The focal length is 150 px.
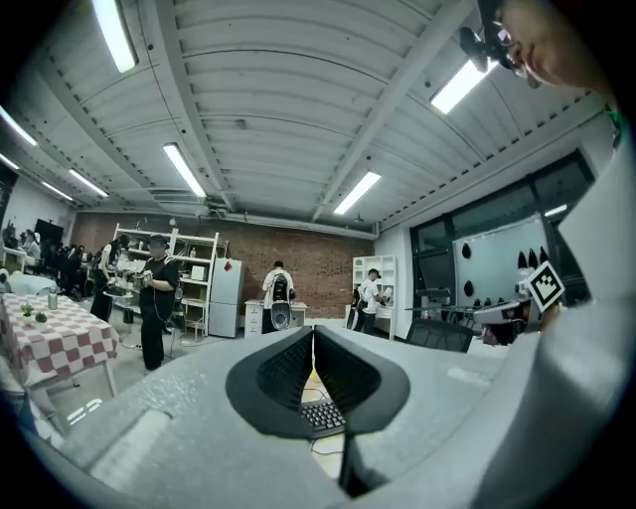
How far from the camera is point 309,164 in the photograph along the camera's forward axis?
2.08 meters

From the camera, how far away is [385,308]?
2.79 metres

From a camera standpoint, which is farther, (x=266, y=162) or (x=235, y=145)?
(x=266, y=162)

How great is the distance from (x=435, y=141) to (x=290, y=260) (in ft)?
11.50

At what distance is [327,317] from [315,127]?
377.9cm

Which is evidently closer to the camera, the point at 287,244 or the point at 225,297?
the point at 225,297

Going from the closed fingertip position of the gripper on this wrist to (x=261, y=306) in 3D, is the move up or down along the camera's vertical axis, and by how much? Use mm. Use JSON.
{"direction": "down", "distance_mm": 1009}

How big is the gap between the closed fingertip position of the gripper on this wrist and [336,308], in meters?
3.88

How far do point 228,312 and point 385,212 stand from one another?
13.204ft

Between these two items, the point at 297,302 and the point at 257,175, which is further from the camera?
the point at 297,302

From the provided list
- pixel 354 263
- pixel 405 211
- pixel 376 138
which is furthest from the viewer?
pixel 354 263

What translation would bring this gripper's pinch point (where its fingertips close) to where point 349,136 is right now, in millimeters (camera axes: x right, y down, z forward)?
(409, -1450, 1426)

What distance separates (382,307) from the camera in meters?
2.84

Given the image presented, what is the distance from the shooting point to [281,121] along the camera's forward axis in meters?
1.38

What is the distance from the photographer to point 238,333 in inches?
106.22

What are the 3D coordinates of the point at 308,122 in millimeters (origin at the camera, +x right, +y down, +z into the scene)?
(-71, -1466, 1395)

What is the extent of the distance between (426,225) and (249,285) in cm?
429.9

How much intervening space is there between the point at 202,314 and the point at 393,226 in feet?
15.74

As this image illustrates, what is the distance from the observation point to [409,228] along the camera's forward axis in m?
3.33

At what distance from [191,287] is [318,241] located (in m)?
3.30

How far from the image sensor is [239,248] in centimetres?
334.9

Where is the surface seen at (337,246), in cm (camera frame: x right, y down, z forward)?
(60.7, -15.6, 401.9)

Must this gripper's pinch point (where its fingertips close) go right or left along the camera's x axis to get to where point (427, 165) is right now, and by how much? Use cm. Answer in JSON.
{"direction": "right", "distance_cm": 168.3}

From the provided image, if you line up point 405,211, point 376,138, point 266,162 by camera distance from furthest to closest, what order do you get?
point 405,211, point 266,162, point 376,138

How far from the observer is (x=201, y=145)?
139.1cm

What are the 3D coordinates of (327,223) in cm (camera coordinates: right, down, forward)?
(35.7, -81.8, 422.3)

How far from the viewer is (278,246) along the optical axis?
141.86 inches
